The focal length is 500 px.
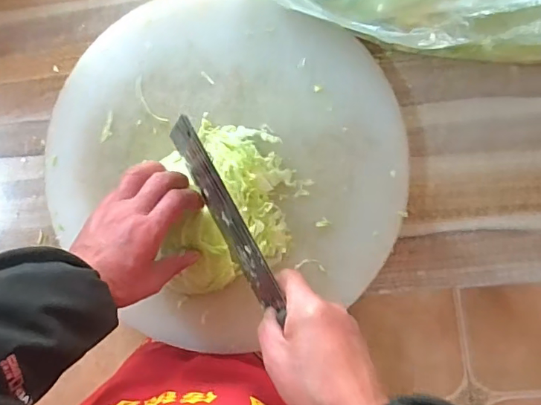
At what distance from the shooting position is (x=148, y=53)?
0.555 meters

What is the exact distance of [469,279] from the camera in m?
0.587

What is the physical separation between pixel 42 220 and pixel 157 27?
0.903 feet

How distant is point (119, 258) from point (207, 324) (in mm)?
177

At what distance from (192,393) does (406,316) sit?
988mm

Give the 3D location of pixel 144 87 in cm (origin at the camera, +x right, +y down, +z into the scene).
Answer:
(-14.7, -13.5, 56.2)

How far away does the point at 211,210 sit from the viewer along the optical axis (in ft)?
1.611

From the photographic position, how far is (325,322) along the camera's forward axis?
0.382m

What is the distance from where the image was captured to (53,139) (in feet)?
1.875

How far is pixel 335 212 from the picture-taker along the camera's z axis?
0.562 metres

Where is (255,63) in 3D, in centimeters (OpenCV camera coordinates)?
(-1.8, -15.8, 55.6)

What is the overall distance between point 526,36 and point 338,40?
0.662ft

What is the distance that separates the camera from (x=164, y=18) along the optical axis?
0.548 meters

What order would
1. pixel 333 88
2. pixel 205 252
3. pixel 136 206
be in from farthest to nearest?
pixel 333 88 → pixel 205 252 → pixel 136 206

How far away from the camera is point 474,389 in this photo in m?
1.340

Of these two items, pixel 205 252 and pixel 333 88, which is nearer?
pixel 205 252

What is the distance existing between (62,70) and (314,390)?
0.478 meters

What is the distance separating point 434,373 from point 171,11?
1.141 meters

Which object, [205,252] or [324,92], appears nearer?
[205,252]

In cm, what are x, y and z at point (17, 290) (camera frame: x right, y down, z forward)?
(-18.9, 6.6, 35.9)

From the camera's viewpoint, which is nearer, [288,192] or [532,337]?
[288,192]

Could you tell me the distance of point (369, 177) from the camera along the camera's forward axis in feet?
1.825

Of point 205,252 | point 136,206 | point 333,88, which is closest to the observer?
point 136,206
